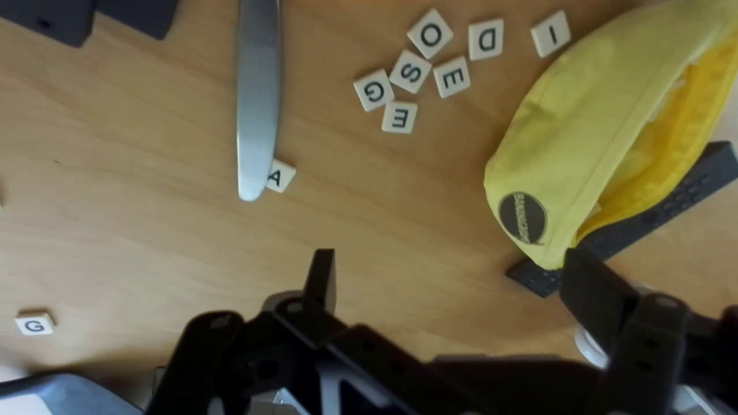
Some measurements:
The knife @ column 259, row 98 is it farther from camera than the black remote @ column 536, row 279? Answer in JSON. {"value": false}
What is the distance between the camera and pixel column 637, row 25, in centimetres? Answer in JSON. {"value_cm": 21.8}
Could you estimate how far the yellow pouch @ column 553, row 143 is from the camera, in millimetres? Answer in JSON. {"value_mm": 246}
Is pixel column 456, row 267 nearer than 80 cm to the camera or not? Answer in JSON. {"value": true}
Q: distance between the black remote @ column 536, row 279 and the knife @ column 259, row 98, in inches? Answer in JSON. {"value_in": 10.5}
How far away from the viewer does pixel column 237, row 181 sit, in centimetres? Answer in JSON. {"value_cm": 25.9}
